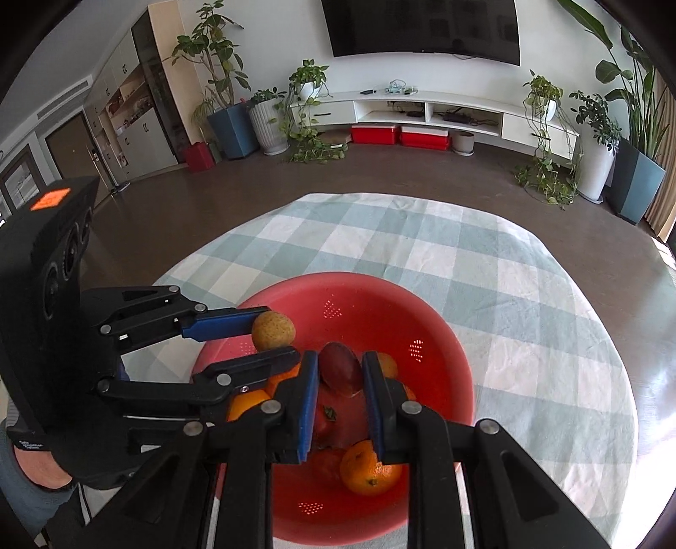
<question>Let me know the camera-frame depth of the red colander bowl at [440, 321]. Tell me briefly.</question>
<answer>168 millimeters.</answer>
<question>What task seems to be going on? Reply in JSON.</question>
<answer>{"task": "picking up or placing fruit with grippers at a bowl"}</answer>
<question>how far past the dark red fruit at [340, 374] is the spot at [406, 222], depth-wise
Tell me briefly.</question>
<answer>216 millimeters more distance.</answer>
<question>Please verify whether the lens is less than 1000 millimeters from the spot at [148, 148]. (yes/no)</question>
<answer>No</answer>
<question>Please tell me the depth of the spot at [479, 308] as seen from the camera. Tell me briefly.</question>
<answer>Depth: 230 millimeters.</answer>
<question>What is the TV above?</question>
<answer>The TV is on the wall above a long, low white cabinet.</answer>
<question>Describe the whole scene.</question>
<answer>Two black grippers with blue-edged fingers are handling fruit over a red colander on a table with a pale checked cloth. The colander holds oranges and other round produce. Behind it is a living room with a wall-mounted TV, a long white TV cabinet and several potted plants.</answer>
